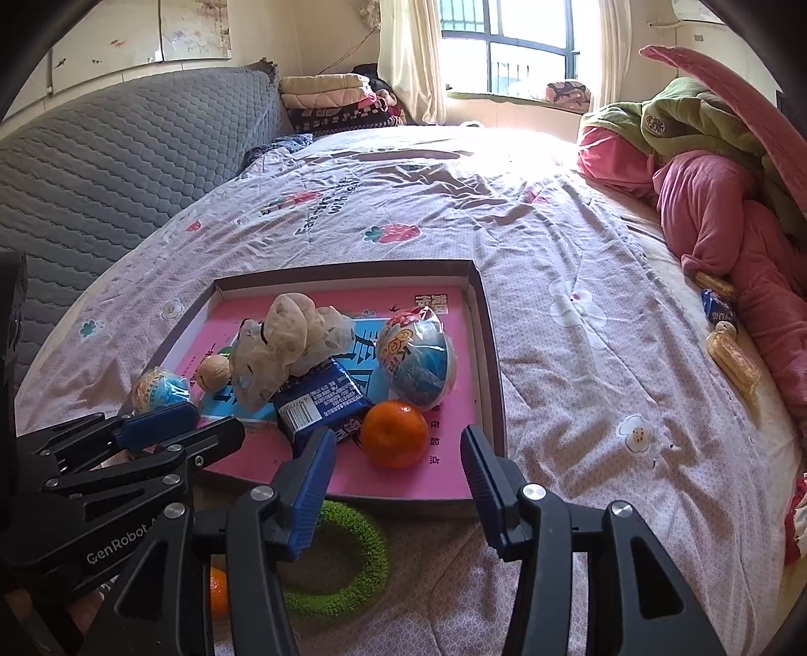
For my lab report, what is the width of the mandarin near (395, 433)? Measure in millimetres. about 39 millimetres
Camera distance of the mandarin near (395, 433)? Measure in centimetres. about 16.0 centimetres
